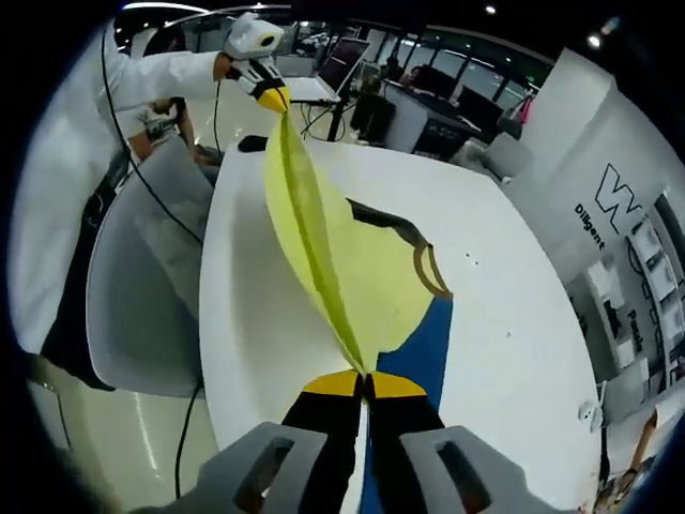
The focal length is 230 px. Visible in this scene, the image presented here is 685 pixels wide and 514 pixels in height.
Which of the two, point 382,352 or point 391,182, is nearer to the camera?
point 382,352

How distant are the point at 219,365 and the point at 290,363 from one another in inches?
4.05

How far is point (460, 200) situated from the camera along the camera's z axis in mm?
682

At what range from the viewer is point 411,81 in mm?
2139

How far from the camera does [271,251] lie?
373mm

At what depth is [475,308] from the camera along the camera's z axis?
43.7 centimetres

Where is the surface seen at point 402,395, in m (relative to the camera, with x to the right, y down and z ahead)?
(0.020, 0.053, 0.082)

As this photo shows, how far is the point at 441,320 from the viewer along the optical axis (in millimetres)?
394

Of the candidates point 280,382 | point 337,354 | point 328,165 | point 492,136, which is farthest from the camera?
point 492,136

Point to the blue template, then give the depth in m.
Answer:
[412,348], 0.346 m

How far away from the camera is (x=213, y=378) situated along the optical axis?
0.770 feet

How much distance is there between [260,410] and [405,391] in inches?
9.72

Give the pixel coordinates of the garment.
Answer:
(353, 268)

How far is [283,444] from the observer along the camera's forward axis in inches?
2.00

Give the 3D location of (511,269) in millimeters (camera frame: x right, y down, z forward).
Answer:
(468, 3, 567)

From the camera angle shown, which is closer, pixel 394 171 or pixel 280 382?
pixel 280 382

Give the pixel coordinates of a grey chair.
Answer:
[139, 289]

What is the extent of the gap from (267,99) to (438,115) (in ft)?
6.950

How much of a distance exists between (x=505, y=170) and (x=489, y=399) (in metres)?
2.329

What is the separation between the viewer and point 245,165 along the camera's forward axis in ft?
1.592
